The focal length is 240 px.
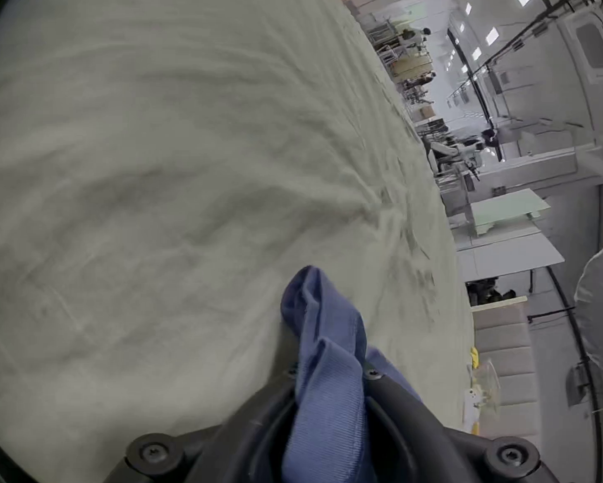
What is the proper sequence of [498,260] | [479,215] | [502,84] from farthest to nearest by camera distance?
[502,84] → [479,215] → [498,260]

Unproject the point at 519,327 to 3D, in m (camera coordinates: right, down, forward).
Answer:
(1.184, 0.464, 0.853)

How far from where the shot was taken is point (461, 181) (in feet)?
11.065

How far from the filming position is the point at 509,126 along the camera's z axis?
14.850 ft

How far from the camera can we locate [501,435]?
485 mm

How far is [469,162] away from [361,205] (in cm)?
411.7

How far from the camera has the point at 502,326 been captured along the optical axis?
0.931 m

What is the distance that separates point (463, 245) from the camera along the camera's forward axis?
3.391m

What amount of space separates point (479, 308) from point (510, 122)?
713.3 cm

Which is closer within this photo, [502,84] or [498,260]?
[498,260]

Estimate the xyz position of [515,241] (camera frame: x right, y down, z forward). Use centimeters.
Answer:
(336.6, -5.7, 268.3)

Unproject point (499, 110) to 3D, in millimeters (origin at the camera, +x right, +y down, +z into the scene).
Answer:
(5557, -4026, 4513)

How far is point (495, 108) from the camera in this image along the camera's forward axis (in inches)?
179.40

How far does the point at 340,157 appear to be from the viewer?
189mm

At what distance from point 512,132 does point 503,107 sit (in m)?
0.781

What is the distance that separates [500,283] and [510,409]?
2.259m

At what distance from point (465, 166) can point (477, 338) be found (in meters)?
3.326

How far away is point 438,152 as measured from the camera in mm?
3444

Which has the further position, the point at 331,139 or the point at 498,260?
the point at 498,260

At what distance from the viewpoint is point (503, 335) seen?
88.4 centimetres

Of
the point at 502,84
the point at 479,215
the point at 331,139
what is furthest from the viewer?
the point at 502,84

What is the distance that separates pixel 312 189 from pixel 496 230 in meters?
4.450
